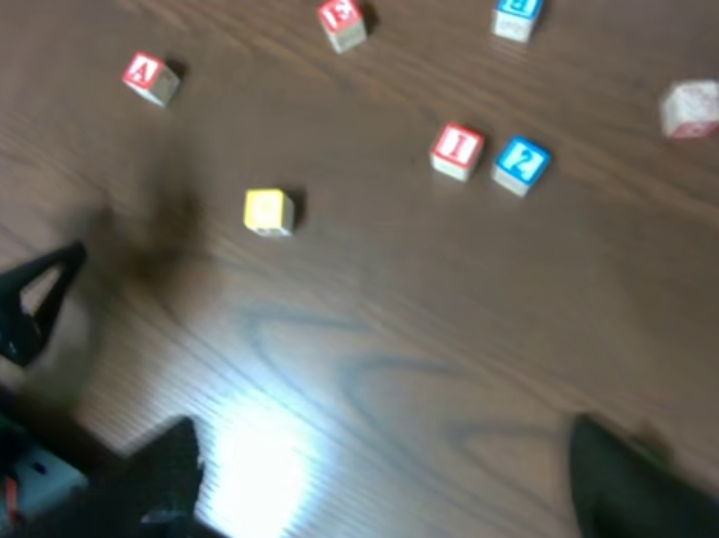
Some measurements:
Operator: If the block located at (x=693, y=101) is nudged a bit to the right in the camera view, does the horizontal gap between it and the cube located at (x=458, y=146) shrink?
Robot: no
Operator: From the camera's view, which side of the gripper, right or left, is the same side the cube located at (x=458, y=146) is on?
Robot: right
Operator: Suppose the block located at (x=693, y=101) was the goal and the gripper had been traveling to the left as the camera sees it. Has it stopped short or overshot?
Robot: overshot
